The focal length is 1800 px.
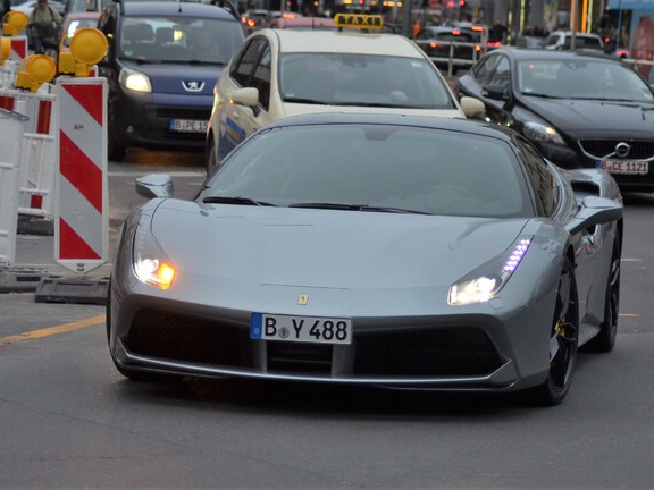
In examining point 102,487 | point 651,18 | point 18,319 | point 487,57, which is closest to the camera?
point 102,487

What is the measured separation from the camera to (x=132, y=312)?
23.2 feet

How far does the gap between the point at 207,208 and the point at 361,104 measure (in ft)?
23.5

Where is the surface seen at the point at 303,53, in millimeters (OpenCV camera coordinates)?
(-199, -1633, 15351)

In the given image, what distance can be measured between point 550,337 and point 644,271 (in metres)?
6.11

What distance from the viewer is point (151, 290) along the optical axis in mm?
7005

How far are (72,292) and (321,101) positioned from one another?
4764 millimetres

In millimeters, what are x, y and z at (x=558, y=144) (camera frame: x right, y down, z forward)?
(2347, -1021, 18276)

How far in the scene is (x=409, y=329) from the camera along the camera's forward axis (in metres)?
6.78

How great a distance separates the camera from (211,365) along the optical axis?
6.96 m

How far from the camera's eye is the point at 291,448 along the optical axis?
628 cm

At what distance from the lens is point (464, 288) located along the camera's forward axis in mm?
6913

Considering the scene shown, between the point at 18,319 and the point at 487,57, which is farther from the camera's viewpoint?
the point at 487,57

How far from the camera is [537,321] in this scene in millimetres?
6996

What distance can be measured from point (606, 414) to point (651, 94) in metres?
13.1

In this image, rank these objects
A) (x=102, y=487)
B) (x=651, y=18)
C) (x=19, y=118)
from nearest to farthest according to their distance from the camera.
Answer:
(x=102, y=487) → (x=19, y=118) → (x=651, y=18)

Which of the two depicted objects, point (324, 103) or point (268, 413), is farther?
point (324, 103)

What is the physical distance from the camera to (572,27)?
122 feet

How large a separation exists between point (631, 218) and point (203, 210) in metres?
10.2

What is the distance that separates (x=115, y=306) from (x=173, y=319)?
364mm

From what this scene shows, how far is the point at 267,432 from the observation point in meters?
6.54

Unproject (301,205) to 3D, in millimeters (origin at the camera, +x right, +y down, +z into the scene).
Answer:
(-110, -169, 7738)
